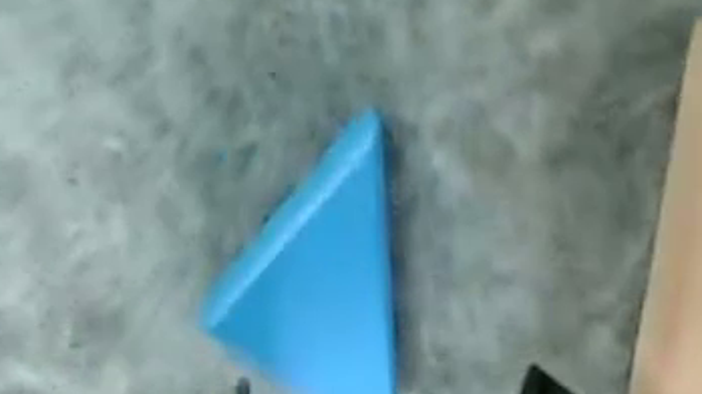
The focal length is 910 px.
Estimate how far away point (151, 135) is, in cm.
11.3
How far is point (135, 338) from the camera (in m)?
0.129
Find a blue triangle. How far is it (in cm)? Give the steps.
Location: (318, 292)
Edge pixels: (212, 288), (393, 282)
Apparent span = √((393 - 212)² + (288 - 282)²) = 181 px
Actual span ≈ 2.5 cm
Depth = focal length · actual span / apparent span = 910 · 2.5 / 181 = 12.6 cm
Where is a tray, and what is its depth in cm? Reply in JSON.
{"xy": [698, 210], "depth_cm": 11.4}
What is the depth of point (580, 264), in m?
0.123
